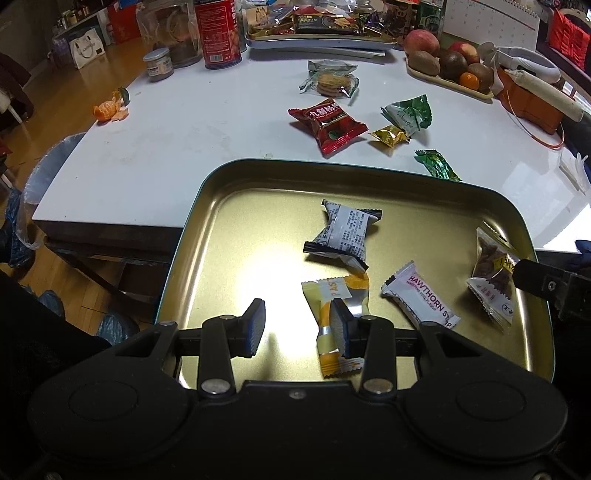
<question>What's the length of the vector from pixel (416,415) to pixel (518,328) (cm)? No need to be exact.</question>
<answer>A straight line from pixel (416,415) to pixel (518,328) would be 22 centimeters long.</answer>
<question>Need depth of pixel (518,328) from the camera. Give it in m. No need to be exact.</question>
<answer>Pixel (518,328) appears at a camera distance of 0.18 meters.</answer>
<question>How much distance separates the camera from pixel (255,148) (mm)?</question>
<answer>Pixel (255,148) lies at roughly 299 millimeters from the camera.</answer>
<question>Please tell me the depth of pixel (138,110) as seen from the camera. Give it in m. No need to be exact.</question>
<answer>The z-distance from the camera to pixel (138,110) is 0.37 meters.</answer>
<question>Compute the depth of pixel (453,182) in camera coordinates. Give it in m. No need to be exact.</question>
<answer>Pixel (453,182) sits 0.22 meters from the camera.</answer>
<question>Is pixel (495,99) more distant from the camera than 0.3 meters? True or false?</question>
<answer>True.</answer>
